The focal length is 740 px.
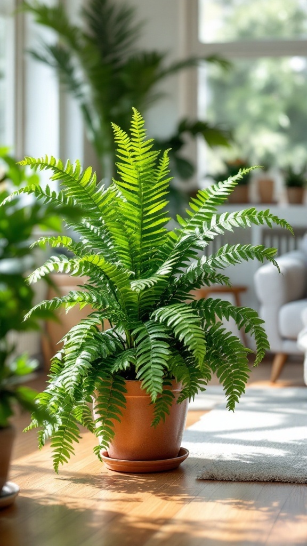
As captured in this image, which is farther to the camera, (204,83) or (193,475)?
(204,83)

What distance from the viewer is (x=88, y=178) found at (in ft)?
8.02

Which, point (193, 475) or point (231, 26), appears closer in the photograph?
point (193, 475)

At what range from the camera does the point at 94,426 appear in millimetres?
2377

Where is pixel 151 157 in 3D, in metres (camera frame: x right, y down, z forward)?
(-0.01, -0.39, 2.48)

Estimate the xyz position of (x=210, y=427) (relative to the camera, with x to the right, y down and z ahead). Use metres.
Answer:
(0.23, 0.64, 3.05)

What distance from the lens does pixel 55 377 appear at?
94.1 inches

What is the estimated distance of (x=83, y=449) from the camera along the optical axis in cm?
277

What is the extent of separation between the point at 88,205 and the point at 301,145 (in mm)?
3465

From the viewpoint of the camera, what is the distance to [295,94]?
5.59 meters

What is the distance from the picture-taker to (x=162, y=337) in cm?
235

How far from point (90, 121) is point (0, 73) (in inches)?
26.3

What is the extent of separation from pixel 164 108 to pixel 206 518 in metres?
3.94

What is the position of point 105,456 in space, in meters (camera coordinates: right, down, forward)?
(-0.16, 0.62, 2.49)

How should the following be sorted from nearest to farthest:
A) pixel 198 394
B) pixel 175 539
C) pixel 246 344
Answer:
1. pixel 175 539
2. pixel 198 394
3. pixel 246 344

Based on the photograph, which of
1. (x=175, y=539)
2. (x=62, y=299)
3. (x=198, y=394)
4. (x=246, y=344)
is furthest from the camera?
(x=246, y=344)

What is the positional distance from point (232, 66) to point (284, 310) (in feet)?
7.04

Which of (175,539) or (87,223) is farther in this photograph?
(87,223)

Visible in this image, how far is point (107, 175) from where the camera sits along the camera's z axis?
503 cm

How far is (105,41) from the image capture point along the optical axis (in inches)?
208

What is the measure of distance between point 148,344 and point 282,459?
2.20ft

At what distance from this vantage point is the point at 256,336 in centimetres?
243

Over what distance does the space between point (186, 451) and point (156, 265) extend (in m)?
0.65
